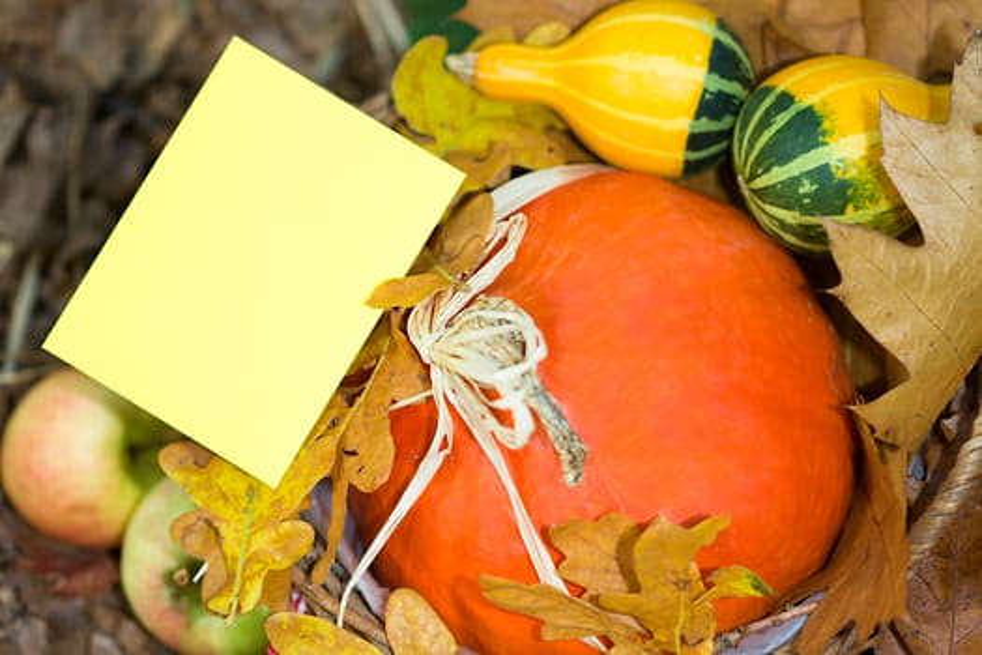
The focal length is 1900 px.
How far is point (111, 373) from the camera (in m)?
0.74
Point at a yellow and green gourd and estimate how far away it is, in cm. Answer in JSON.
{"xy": [825, 146], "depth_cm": 76.2}
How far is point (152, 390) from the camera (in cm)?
73.8
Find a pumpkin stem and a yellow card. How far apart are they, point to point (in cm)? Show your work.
Pumpkin stem: pixel (509, 373), depth ≈ 68.3 cm
Yellow card: pixel (251, 261), depth ≈ 73.9 cm
Offset across the image ≈ 10.8 cm
Depth offset = 73.9 − 68.3 = 5.6 cm
Total distance = √(offset across the image² + depth offset²) = √(10.8² + 5.6²) = 12.2 cm
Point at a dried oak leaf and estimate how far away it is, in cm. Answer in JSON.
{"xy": [371, 431], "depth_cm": 73.9}
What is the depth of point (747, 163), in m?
0.79
